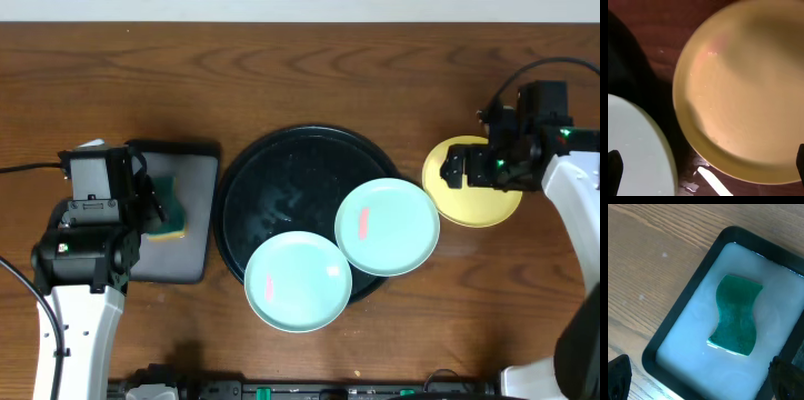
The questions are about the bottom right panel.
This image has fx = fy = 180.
How far in front of the end effector tip, along its axis, is the sponge located at (736, 314)? In cm, please. Just the number.
Answer:
16.3
lateral offset of the sponge located at (736, 314) from the gripper fingers? In cm, please. Just the number. Use signs: + is right.
Answer:
5.4
